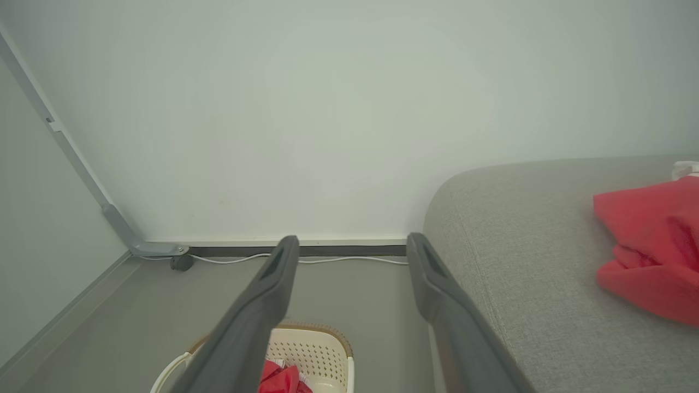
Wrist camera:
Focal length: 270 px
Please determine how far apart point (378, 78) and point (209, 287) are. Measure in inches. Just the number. 29.1
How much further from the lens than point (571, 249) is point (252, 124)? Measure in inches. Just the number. 15.0
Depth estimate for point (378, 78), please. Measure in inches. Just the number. 21.7
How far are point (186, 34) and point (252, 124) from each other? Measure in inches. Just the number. 8.4
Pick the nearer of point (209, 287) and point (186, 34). point (186, 34)
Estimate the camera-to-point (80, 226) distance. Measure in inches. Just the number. 29.4
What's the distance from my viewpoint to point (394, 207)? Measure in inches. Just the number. 28.8
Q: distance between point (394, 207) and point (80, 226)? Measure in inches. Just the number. 35.4
